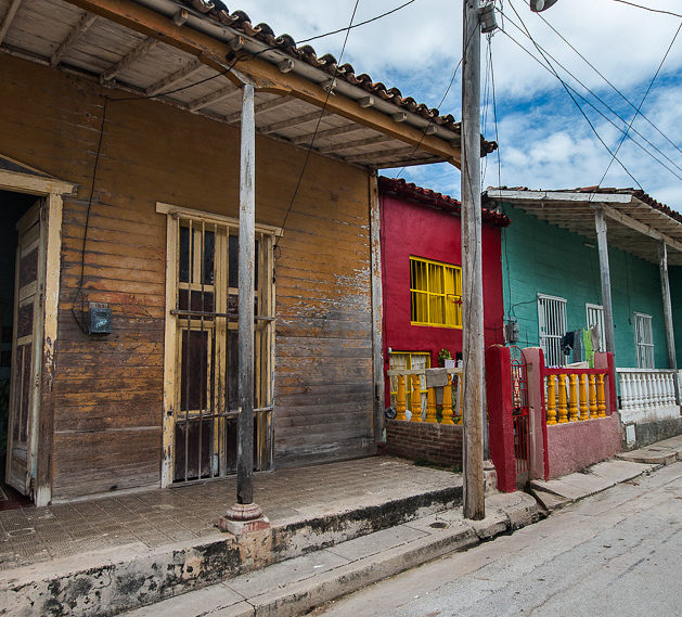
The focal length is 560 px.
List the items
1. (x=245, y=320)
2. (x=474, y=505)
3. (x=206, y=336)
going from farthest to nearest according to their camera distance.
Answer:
(x=206, y=336) > (x=474, y=505) > (x=245, y=320)

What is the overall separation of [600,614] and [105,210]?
5.53 meters

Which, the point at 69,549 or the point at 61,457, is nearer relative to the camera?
the point at 69,549

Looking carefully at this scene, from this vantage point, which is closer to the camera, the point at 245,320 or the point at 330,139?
the point at 245,320

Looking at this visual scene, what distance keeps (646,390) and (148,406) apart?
9401 millimetres

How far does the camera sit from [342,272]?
8021mm

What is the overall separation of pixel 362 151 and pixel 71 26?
12.8 ft

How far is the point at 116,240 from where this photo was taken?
5.85 meters

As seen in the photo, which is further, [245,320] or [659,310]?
[659,310]

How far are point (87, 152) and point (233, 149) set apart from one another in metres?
1.76

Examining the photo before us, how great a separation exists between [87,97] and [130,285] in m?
1.96

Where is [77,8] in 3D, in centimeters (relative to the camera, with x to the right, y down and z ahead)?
(-217, -247, 473)

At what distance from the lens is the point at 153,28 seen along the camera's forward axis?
4.43 metres

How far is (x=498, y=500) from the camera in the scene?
20.4 feet

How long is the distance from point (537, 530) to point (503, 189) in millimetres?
7745

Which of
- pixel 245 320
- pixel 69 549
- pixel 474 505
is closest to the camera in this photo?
pixel 69 549

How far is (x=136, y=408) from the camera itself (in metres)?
5.80

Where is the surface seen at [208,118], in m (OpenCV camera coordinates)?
(-1.57, -2.25, 6.73)

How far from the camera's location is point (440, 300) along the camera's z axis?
10116 mm

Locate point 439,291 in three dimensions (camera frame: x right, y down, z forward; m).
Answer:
(1.80, -0.31, 10.14)

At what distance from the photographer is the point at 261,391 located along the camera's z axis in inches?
276

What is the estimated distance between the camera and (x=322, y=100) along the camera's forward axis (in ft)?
18.3

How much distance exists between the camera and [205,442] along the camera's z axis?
6.40 meters
